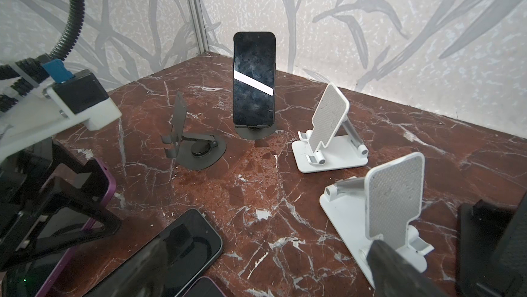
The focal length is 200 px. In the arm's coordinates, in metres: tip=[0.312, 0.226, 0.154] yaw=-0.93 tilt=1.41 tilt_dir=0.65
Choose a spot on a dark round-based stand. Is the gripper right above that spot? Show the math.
Dark round-based stand: at (247, 132)
Spot straight below the gripper: below the image
Gap right in the image ≈ -0.047 m
Gap up in the image ≈ 0.267 m
Image right, in the arm's axes = (cos(yaw), sin(yaw)) = (cos(-0.93), sin(-0.93)) = (0.598, -0.802)
Image up, in the arm's axes = (-sin(yaw), cos(yaw)) = (0.802, 0.598)
Move = gap right × image right + gap up × image up = -0.047 × (0.598, -0.802) + 0.267 × (0.802, 0.598) = (0.186, 0.197) m
New position = tip + move = (0.312, 0.226) + (0.186, 0.197) = (0.498, 0.423) m
Length of the move = √(0.186² + 0.197²) = 0.271 m
Lined up (within 0.02 m)? 0.271 ≥ 0.02, so no
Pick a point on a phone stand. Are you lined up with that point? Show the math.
Phone stand: at (313, 154)
Spot straight below the gripper: below the image
Gap right in the image ≈ 0.066 m
Gap up in the image ≈ 0.197 m
Image right, in the arm's axes = (cos(yaw), sin(yaw)) = (cos(-0.93), sin(-0.93)) = (0.598, -0.802)
Image up, in the arm's axes = (-sin(yaw), cos(yaw)) = (0.802, 0.598)
Move = gap right × image right + gap up × image up = 0.066 × (0.598, -0.802) + 0.197 × (0.802, 0.598) = (0.197, 0.065) m
New position = tip + move = (0.312, 0.226) + (0.197, 0.065) = (0.509, 0.291) m
Length of the move = √(0.197² + 0.065²) = 0.207 m
Lined up (within 0.02 m)? 0.207 ≥ 0.02, so no
